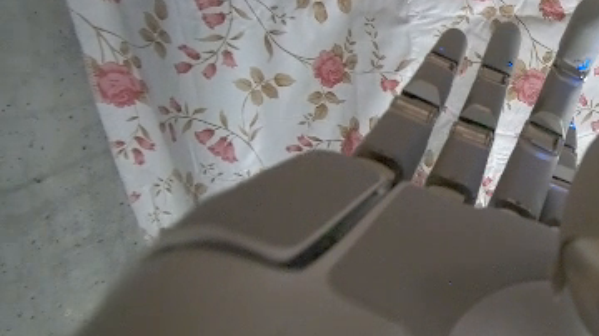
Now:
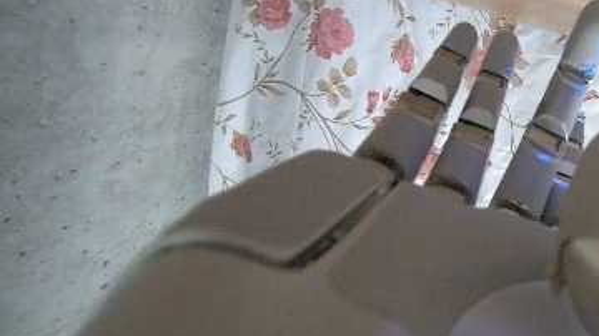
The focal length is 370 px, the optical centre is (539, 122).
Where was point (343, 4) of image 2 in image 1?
out of view
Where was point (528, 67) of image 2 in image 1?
out of view
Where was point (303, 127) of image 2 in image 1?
out of view
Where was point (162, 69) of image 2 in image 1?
out of view
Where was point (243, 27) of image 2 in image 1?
out of view
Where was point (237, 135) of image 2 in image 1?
out of view
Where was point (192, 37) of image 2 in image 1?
out of view
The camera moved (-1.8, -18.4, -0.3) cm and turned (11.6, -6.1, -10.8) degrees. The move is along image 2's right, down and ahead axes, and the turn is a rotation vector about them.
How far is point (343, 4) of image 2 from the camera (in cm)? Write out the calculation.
In image 1: out of view, so can't triangulate
Depth: about 50.9 cm
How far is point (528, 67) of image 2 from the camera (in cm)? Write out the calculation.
In image 1: out of view, so can't triangulate
Depth: about 54.9 cm
